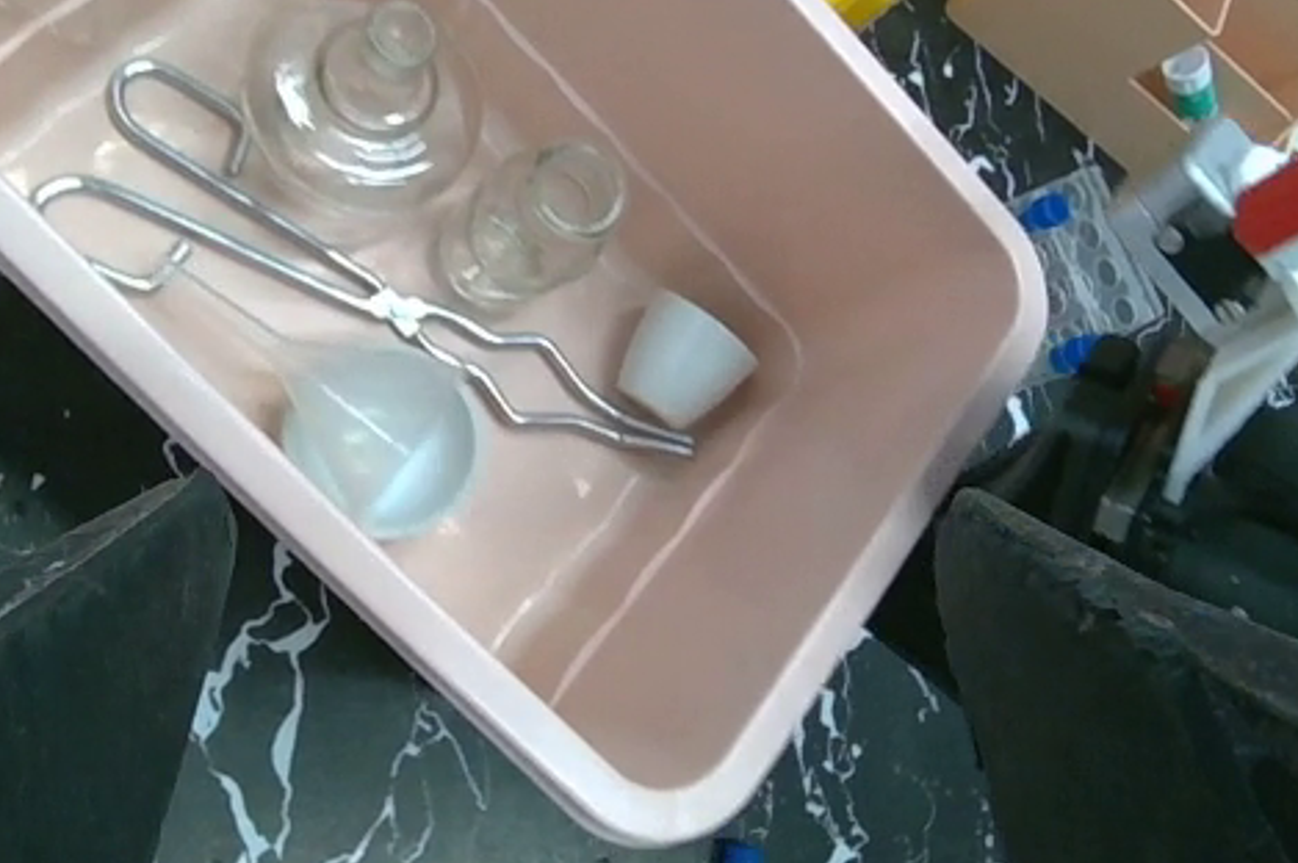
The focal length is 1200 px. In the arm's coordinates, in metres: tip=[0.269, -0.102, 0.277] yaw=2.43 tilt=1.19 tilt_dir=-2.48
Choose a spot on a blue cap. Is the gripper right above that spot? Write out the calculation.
Blue cap: at (1050, 208)
Going straight down, the gripper lands at: (337, 573)
Gap right in the picture ~ 0.272 m
Gap up in the picture ~ 0.149 m
Picture right, in the arm's axes = (cos(yaw), sin(yaw)) = (cos(2.43), sin(2.43)) = (-0.757, 0.653)
Picture up, in the arm's axes = (-sin(yaw), cos(yaw)) = (-0.653, -0.757)
Move = gap right * picture right + gap up * picture up = 0.272 * (-0.757, 0.653) + 0.149 * (-0.653, -0.757) = (-0.303, 0.065) m
Goal = tip + move = (0.269, -0.102) + (-0.303, 0.065) = (-0.034, -0.037) m
Distance to move = sqrt((-0.303)**2 + 0.065**2) = 0.310 m
Lined up (within 0.02 m)? 0.310 >= 0.02, so no
